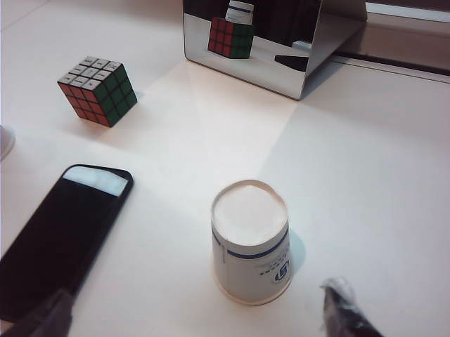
**Question:** If we only count the gripper's forward direction, how far is the black phone from the fingertips?
**Answer:** approx. 0.159 m

**Question:** How far must the jaws travel forward to reach the level of the colour cube?
**Answer:** approx. 0.296 m

**Question:** need to line the fingers up with the black phone, which way, left or right?
**Answer:** left

**Question:** Looking down from my wrist, is the colour cube off to my left? Yes or no?
**Answer:** yes

